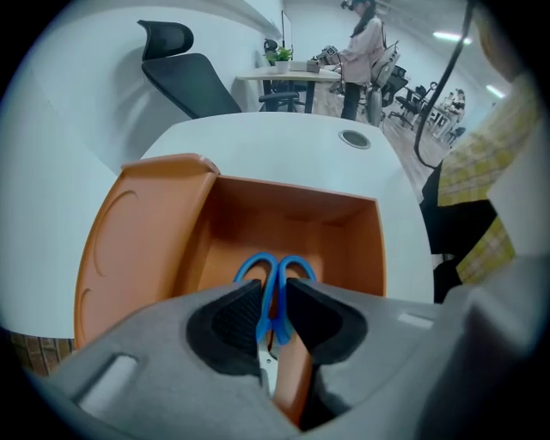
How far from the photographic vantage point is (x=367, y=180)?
0.160m

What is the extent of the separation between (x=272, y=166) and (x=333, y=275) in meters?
0.156

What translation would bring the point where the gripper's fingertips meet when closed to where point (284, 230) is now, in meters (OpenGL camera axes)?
(0.003, 0.040, -0.021)

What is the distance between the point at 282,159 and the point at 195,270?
17.8 cm

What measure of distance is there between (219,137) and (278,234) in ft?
0.752

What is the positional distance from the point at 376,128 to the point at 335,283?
1.164ft

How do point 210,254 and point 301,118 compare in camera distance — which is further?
point 301,118

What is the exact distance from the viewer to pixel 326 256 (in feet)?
0.388

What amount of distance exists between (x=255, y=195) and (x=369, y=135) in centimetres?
28.5

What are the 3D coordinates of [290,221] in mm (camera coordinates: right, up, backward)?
(17, -4, -135)

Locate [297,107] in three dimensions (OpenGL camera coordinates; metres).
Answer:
(0.346, 1.636, -1.573)

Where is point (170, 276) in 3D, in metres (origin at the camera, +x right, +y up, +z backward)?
(-0.064, -0.036, -0.063)

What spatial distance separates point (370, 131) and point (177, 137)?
0.459 m

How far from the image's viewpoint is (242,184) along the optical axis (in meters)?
0.098

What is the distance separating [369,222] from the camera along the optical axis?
0.084 meters

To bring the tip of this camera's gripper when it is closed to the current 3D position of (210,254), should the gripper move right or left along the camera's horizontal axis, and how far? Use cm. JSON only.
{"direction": "left", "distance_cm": 7.4}

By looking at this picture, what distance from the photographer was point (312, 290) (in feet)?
0.276

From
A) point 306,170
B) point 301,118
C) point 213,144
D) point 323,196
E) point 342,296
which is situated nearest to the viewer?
point 342,296

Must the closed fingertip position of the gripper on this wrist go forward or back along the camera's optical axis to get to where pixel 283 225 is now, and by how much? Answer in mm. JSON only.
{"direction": "forward", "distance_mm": 23}

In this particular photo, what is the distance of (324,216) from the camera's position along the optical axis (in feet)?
0.385

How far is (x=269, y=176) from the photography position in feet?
0.556

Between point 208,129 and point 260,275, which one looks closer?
point 260,275

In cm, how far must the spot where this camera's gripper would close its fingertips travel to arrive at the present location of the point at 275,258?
2.4

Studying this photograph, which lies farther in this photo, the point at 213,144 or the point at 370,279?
the point at 213,144

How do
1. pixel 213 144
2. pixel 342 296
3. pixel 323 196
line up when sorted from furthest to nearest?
pixel 213 144
pixel 323 196
pixel 342 296

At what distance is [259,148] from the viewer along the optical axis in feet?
0.649

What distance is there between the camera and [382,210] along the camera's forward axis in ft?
0.456
